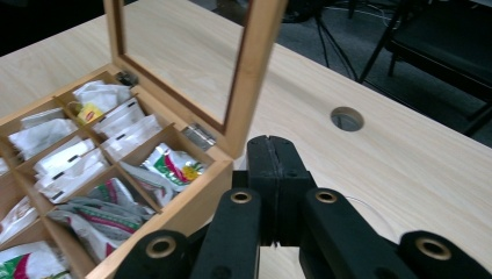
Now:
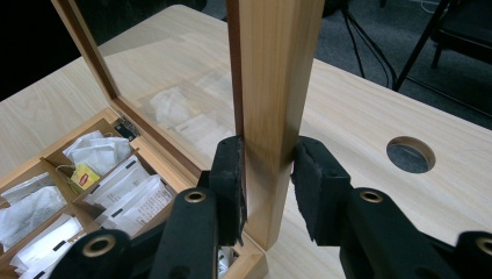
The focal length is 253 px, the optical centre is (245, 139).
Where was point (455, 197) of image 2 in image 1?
[374, 147]
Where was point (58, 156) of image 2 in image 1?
[68, 96]
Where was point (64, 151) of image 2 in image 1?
[74, 92]
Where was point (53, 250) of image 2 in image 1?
[68, 162]
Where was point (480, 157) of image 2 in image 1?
[395, 123]
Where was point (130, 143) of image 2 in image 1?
[130, 90]
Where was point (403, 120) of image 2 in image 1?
[345, 95]
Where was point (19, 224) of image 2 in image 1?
[39, 141]
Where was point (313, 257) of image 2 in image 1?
hidden
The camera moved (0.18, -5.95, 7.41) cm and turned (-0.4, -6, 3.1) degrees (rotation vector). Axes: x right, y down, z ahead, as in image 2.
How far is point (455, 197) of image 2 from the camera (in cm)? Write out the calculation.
Match in image 1: (374, 147)
Lens distortion: small
With the camera's turn undone = (374, 147) rotated by (0.4, 6, -3.1) degrees = (410, 138)
Shift in y = 138 - 197 = -59 px
Pixels from centre = 138 - 139 = -1 px
Depth = (focal length * move down - pixels from centre * move ahead) / shift = (253 * (-5.95) - (-1) * 7.41) / (-59) = (-1505.35 - (-7.41)) / (-59) = -1497.94 / (-59) = 25.4 cm
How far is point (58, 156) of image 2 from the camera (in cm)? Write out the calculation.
Match in image 1: (68, 96)
Lens distortion: small
With the camera's turn undone = (68, 96) rotated by (0.4, 6, -3.1) degrees = (103, 105)
Shift in y = 105 - 156 = -51 px
Pixels from centre = 105 - 139 = -34 px
Depth = (focal length * move down - pixels from centre * move ahead) / shift = (253 * (-5.95) - (-34) * 7.41) / (-51) = (-1505.35 - (-251.94)) / (-51) = -1253.41 / (-51) = 24.6 cm
